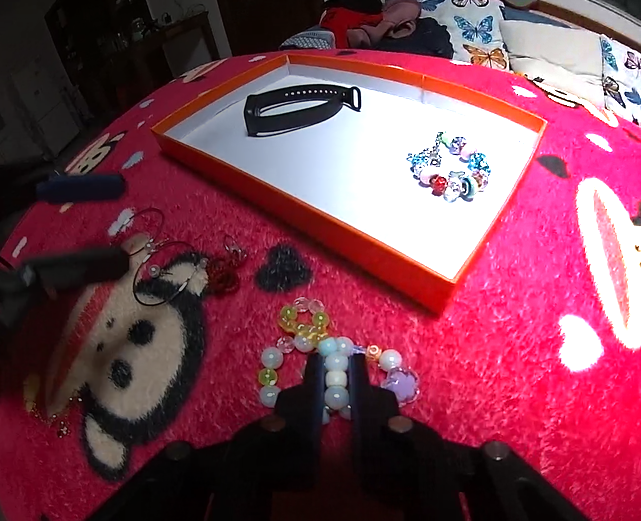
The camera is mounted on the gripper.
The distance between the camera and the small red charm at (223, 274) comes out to 16.9 cm.
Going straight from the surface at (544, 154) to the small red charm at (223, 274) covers 26.2 cm.
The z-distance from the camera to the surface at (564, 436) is 8.8 cm.
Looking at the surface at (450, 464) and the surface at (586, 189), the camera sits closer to the surface at (450, 464).
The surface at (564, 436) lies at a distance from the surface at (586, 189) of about 18.7 cm.
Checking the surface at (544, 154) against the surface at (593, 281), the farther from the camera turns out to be the surface at (544, 154).
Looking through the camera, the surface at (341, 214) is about 18.1 cm away.
